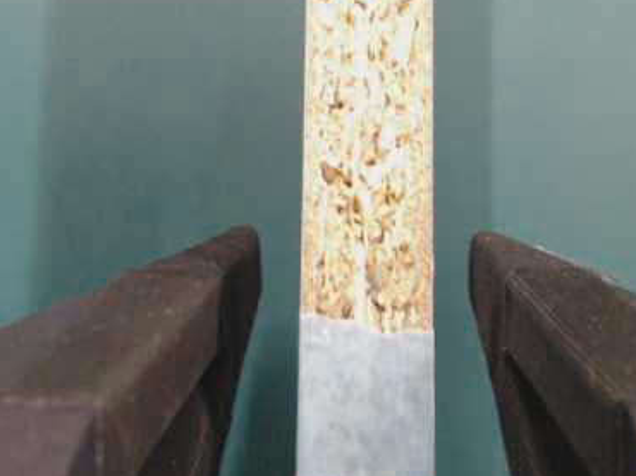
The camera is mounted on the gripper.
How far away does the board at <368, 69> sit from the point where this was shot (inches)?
Its depth is about 1.9 inches.
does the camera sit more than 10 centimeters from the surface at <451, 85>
no
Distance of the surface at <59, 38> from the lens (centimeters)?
Roughly 6.7 centimeters from the viewpoint.
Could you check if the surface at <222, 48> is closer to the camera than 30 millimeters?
no
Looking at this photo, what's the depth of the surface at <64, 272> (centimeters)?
The depth is 6.6 centimeters.
